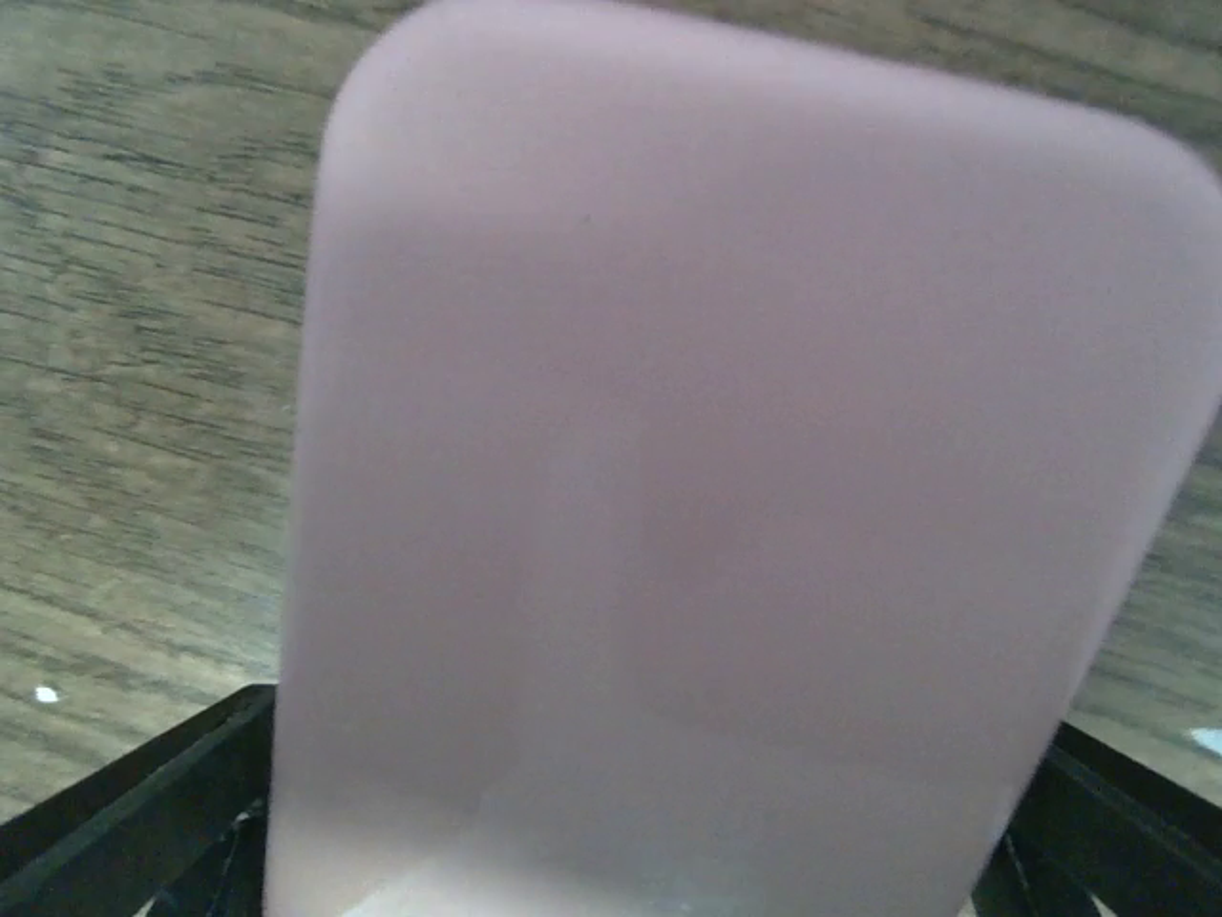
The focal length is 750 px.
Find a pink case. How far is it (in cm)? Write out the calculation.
Location: (760, 383)
Endpoints: (296, 449), (1161, 511)
Size in pixels = √((1161 - 296)² + (511 - 449)²) = 867 px
True size ≈ 6.8 cm
Distance from the camera = focal length · true size / size in pixels = 750 · 6.8 / 867 = 5.9 cm
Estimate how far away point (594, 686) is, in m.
0.064
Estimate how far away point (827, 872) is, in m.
0.068
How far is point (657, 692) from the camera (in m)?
0.064
